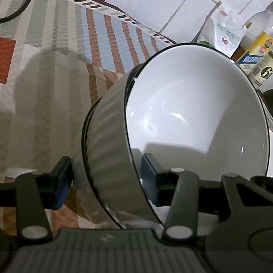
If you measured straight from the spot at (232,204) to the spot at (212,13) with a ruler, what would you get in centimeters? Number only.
52.8
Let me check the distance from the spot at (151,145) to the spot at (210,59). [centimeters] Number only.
8.1
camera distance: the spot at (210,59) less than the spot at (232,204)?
nope
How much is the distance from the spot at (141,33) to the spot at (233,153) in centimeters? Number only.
32.6
